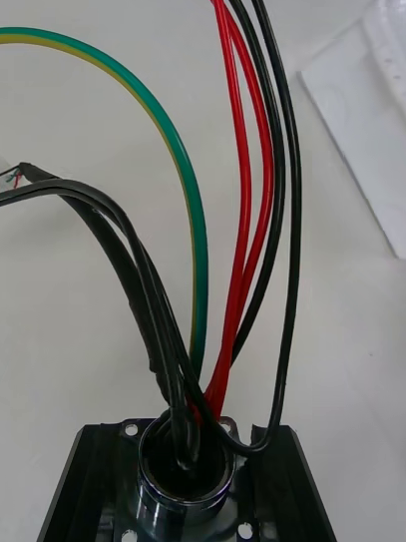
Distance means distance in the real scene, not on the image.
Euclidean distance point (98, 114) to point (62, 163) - 4.6 centimetres
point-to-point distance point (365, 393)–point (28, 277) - 31.4 centimetres
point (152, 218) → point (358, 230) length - 21.5 centimetres
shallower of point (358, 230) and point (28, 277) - point (28, 277)
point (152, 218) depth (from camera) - 28.7 centimetres
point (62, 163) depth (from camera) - 26.0 centimetres
